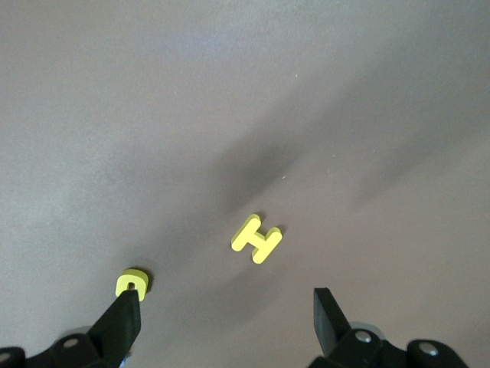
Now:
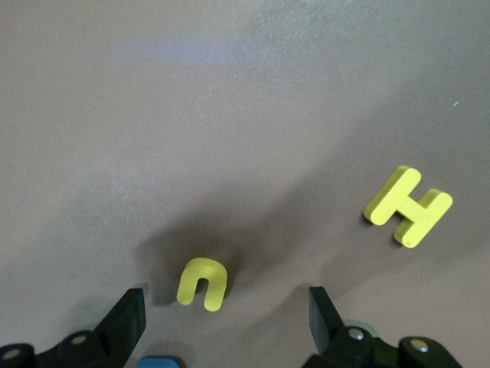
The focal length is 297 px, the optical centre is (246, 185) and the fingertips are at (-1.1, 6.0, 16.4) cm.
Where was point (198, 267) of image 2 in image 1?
[129, 276]
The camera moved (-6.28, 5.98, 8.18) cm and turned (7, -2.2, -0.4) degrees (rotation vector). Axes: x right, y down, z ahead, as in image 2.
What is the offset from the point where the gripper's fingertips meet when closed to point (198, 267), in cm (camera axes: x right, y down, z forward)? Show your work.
Same point in image 1: (129, 276)
Lens distortion: small
With the camera's turn undone = (129, 276) rotated by (-7, 2.2, 0.4) degrees = (136, 315)
Parallax in x = 136 - 198 = -62 px
Pixels from centre = 136 - 246 = -110 px
Depth = (focal length * move right - pixels from centre * move ahead) / parallax = (297 * (-6.28) - (-110) * 8.18) / (-62) = (-1865.16 - (-899.8)) / (-62) = -965.36 / (-62) = 15.6 cm
Right of the camera = (x - centre x) * depth / focal length = (198 - 246) * 15.6 / 297 = -2.5 cm
Down from the camera = (y - centre y) * depth / focal length = (267 - 185) * 15.6 / 297 = 4.3 cm
From the fingertips = (right, down, depth) - fingertips = (-2.5, 4.3, 15.6) - (-1.1, 6.0, 16.4) = (-1.4, -1.7, -0.8) cm
Between the fingers? maybe
